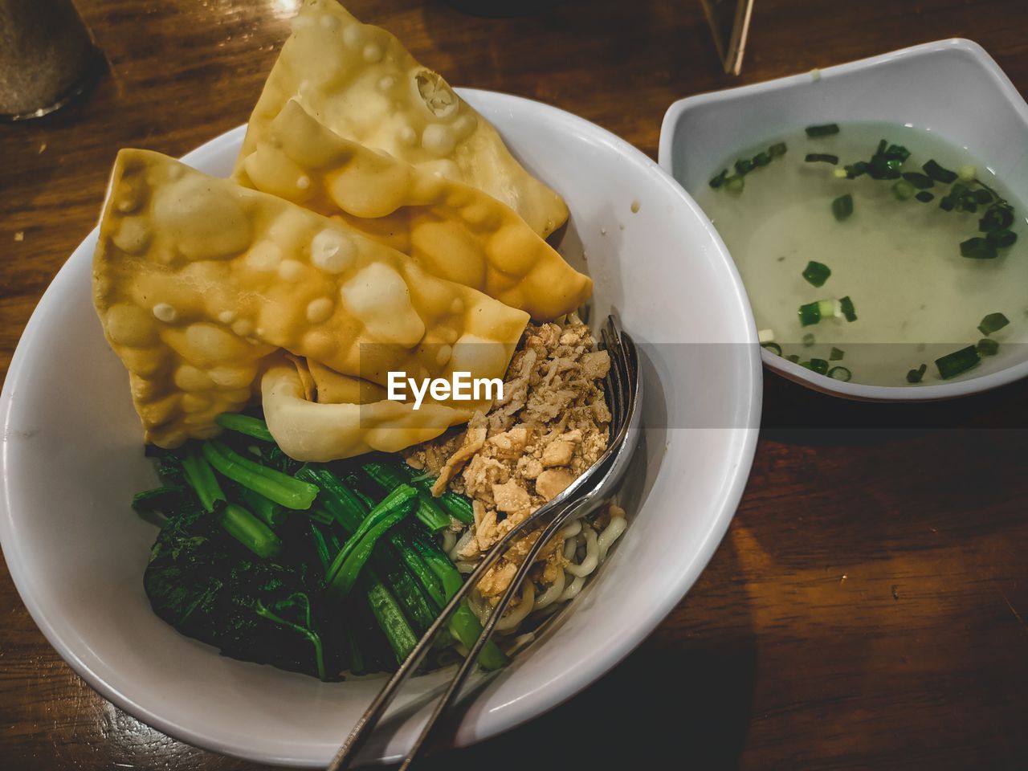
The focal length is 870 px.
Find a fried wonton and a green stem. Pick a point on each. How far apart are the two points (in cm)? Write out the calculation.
Fried wonton: pixel (265, 298), depth ≈ 20.7 cm
Green stem: pixel (260, 477), depth ≈ 22.9 cm
Difference in the image plane ≈ 4.6 cm
Depth difference = 22.9 - 20.7 = 2.2 cm
Distance = sqrt(difference in the image plane^2 + depth difference^2) = sqrt(4.6^2 + 2.2^2) = 5.1 cm
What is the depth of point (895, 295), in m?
0.29
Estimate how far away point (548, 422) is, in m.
0.23
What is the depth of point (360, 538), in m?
0.22
